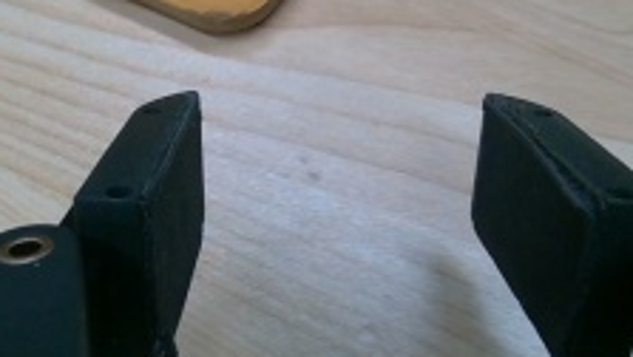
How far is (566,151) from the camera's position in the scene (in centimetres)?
8.4

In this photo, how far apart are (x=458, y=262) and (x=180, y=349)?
0.180ft

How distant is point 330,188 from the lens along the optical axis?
13.0 cm

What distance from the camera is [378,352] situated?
0.114m

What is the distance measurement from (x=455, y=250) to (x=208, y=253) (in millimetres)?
49

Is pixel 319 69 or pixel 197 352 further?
pixel 319 69

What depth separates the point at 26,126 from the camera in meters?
0.139

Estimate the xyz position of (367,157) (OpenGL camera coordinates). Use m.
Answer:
(0.011, 0.005, -0.134)

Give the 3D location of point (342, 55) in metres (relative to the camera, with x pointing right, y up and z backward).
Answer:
(0.006, 0.030, -0.148)

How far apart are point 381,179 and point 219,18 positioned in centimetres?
5.7

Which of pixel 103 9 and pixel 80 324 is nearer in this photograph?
pixel 80 324

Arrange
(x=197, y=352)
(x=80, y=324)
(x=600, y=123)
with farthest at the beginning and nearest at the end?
(x=600, y=123), (x=197, y=352), (x=80, y=324)

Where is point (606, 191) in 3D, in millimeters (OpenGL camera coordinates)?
(34, -1, -74)

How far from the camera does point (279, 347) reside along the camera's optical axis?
0.114 meters

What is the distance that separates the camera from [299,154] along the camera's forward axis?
134 millimetres

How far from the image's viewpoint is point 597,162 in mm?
81

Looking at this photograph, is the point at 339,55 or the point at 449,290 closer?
the point at 449,290

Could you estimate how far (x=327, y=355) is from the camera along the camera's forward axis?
0.373 feet

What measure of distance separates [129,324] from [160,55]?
88mm

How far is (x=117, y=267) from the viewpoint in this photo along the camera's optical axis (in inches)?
2.90

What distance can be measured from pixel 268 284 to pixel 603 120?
82 millimetres

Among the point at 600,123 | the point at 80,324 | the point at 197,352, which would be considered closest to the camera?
the point at 80,324

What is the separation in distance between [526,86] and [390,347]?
0.225 feet
